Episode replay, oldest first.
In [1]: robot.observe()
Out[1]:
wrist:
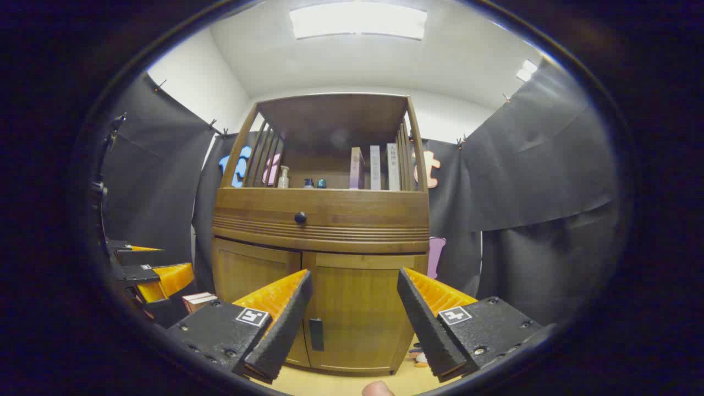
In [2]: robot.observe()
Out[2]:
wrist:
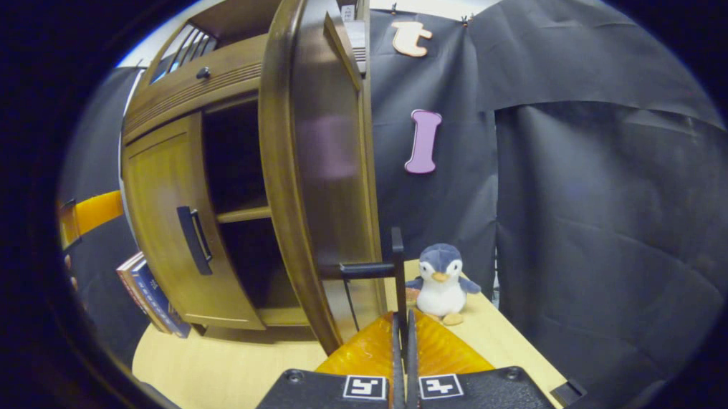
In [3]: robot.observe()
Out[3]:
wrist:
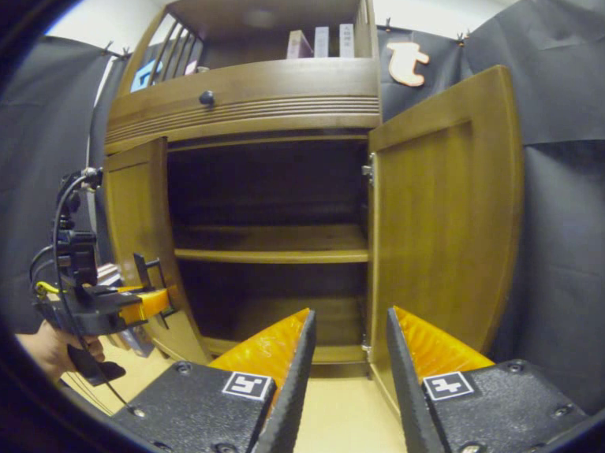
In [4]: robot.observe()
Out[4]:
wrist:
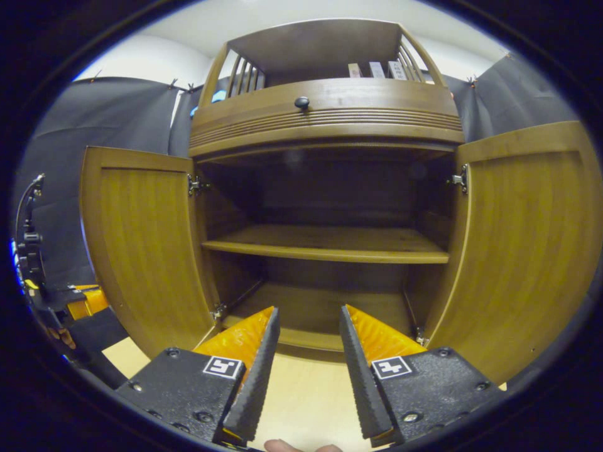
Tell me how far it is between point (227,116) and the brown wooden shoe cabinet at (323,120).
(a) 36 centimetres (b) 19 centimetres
b
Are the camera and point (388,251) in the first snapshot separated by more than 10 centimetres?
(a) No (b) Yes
b
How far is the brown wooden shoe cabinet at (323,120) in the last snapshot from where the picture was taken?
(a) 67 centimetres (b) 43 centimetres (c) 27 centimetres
c
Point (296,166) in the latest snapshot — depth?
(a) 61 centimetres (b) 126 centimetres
a
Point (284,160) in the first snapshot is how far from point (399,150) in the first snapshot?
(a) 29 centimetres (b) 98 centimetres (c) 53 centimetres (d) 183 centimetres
c
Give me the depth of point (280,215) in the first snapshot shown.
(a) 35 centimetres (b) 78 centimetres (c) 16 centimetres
a
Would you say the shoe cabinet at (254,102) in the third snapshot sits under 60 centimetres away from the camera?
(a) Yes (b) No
a
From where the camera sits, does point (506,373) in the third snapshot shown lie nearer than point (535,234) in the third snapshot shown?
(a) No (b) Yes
b
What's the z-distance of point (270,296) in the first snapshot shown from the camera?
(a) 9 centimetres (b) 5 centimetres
a
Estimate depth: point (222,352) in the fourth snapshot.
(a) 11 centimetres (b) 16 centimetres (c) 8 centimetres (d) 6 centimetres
c
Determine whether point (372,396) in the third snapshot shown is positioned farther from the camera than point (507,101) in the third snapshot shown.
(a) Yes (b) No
a
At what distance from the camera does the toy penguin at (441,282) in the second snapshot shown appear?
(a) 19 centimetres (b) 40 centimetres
b
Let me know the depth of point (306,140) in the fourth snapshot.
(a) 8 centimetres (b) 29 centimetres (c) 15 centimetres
b
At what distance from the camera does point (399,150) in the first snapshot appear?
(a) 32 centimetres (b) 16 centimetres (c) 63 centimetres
c
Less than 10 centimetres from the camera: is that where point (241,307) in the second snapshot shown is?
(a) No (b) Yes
a
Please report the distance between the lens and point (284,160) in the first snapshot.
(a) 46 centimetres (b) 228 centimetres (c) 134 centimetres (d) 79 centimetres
d
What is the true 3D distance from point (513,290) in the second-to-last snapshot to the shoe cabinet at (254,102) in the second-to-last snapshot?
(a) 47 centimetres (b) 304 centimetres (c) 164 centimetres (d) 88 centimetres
d
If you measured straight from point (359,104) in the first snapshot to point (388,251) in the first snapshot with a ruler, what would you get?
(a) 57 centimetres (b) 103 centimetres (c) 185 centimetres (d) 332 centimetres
a
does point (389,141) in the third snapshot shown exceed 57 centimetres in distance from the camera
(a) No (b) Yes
a
